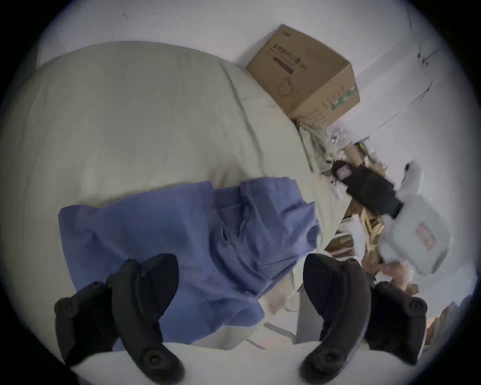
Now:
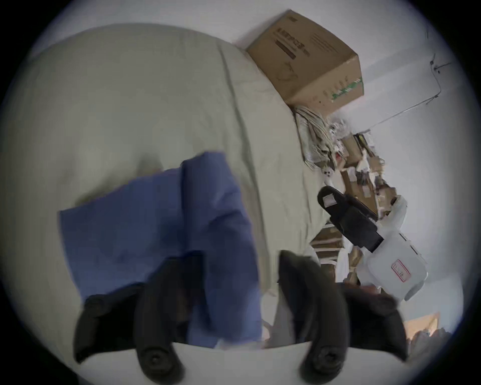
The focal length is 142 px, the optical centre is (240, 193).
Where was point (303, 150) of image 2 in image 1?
[309, 161]
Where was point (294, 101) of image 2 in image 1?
[296, 115]
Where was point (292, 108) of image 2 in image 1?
[295, 122]
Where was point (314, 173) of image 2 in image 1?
[322, 182]
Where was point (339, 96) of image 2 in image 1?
[337, 106]
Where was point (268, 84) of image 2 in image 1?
[271, 100]
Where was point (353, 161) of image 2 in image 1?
hidden
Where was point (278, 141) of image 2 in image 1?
[287, 152]
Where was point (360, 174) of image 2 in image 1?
hidden
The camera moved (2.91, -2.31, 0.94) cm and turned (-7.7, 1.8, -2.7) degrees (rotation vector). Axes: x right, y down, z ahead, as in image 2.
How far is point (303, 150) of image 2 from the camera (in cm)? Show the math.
In image 1: (309, 161)
Lens distortion: too large to triangulate
Depth ≈ 51.9 cm
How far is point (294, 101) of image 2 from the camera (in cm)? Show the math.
In image 1: (296, 115)
Lens distortion: too large to triangulate
Depth ≈ 62.7 cm
